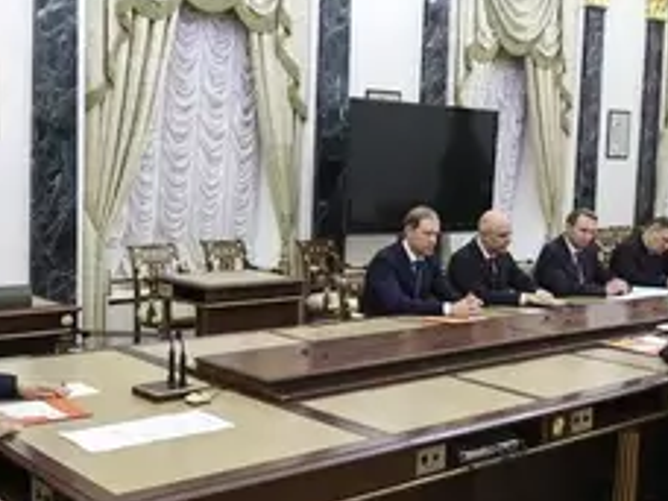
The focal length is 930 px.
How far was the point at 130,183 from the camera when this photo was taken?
21.1ft

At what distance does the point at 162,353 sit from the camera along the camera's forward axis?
3598 mm

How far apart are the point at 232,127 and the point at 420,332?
3.73 meters

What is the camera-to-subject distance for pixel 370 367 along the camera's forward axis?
332 cm

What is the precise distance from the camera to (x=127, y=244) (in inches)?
265

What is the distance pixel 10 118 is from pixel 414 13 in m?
4.01

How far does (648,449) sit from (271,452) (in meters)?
2.51

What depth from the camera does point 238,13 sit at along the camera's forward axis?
7090 millimetres

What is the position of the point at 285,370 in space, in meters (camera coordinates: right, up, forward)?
(-0.18, -0.40, 3.14)

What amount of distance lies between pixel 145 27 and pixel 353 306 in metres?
2.42

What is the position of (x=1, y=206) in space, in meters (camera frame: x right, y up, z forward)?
(-2.16, 0.28, 5.77)

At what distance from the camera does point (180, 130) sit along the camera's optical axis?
698 centimetres

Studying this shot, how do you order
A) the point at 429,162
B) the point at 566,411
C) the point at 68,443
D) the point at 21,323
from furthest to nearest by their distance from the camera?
the point at 429,162 → the point at 21,323 → the point at 566,411 → the point at 68,443

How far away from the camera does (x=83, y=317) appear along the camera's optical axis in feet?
20.7

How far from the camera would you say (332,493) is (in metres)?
2.46

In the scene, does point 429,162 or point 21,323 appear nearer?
point 21,323

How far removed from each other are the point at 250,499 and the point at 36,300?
11.6 ft

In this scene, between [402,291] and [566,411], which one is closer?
[566,411]

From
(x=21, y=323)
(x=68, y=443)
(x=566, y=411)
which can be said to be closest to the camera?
(x=68, y=443)

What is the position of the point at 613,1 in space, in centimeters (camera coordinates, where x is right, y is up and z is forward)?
(288, 265, 1057)

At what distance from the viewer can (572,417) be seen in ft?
10.7

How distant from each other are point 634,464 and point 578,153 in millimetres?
6740

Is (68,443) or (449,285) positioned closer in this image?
(68,443)
